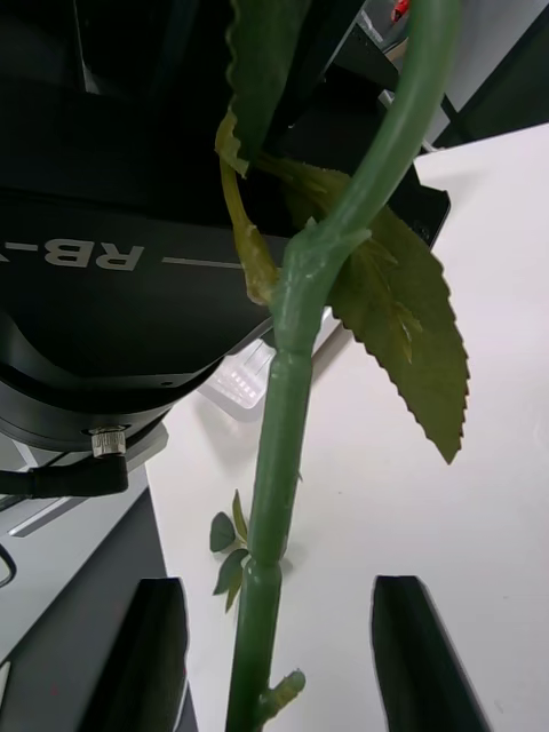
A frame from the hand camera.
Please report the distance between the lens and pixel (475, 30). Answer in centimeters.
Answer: around 235.7 centimeters
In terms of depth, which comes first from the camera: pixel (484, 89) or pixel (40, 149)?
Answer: pixel (40, 149)
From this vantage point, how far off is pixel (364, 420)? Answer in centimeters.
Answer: around 46.2 centimeters
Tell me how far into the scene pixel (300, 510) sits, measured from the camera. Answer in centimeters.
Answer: around 44.9 centimeters
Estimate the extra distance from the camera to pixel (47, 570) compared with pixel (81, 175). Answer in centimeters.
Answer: around 241.9 centimeters
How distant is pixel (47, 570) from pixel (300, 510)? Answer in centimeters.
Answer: around 259.3 centimeters
